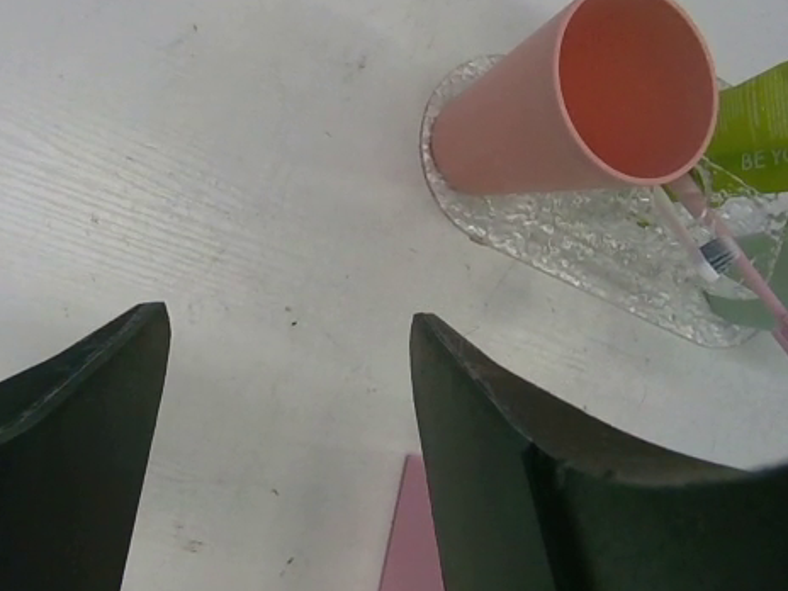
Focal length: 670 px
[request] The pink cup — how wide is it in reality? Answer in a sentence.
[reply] That'd be about 3.1 in.
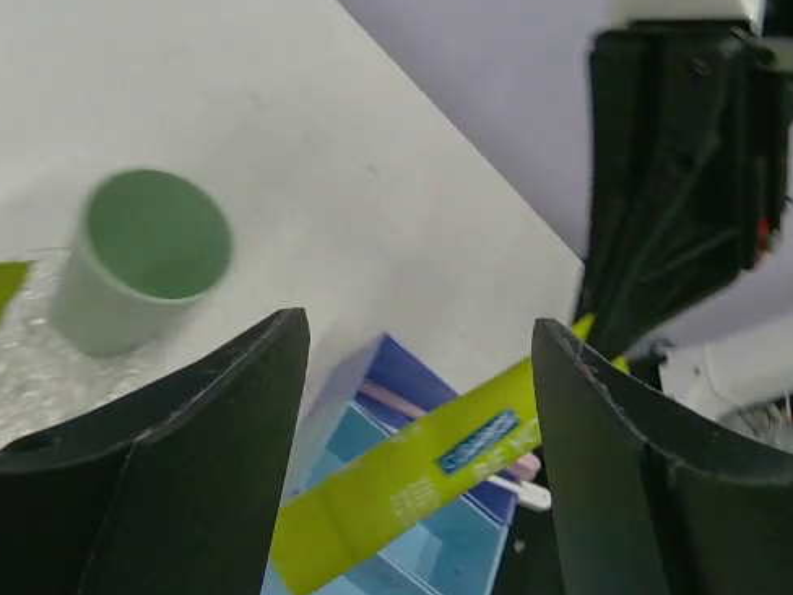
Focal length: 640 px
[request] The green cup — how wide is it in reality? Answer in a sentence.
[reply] That'd be about 3.1 in.
